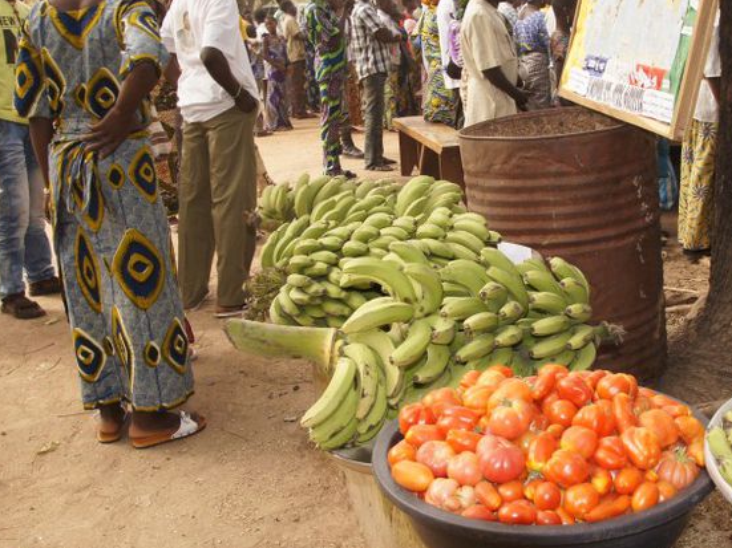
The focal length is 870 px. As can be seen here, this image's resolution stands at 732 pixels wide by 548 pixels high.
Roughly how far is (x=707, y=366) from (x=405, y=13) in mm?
13612

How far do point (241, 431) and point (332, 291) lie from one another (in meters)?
1.76

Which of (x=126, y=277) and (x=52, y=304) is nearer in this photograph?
(x=126, y=277)

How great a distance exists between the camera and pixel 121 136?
390 centimetres

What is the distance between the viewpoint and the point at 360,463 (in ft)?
7.90

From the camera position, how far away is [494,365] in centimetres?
236

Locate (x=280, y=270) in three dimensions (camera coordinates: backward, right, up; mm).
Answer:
(-3298, -311, 17)

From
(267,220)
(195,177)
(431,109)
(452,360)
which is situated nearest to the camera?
(452,360)

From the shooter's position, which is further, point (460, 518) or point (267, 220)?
point (267, 220)

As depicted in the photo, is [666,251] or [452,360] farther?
[666,251]

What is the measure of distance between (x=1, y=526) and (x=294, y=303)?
181 cm

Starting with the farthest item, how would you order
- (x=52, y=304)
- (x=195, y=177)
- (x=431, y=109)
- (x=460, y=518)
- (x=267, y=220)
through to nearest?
(x=431, y=109), (x=52, y=304), (x=195, y=177), (x=267, y=220), (x=460, y=518)

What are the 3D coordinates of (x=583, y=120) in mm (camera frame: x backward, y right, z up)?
(-3940, 1011, 715)

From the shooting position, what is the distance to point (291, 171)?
10923 mm

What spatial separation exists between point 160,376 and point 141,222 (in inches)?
28.9

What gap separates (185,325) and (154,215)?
0.61m

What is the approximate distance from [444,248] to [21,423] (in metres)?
3.01

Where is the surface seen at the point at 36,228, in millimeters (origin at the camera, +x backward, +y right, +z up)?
(-6595, -2376, 337)

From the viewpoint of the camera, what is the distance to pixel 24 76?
3.89m

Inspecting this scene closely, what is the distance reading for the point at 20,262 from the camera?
637 centimetres

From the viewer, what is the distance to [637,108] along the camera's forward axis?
9.97 ft

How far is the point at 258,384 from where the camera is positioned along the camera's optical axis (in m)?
4.99

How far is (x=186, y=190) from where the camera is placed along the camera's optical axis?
5.69m
